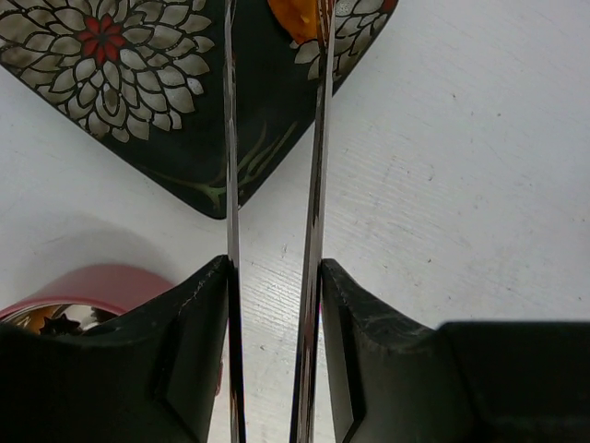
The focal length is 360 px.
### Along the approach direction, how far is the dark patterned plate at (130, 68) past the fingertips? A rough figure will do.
6 inches

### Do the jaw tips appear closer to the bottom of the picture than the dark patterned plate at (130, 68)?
yes

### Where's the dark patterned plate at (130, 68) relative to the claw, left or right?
left

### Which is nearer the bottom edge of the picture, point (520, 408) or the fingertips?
point (520, 408)

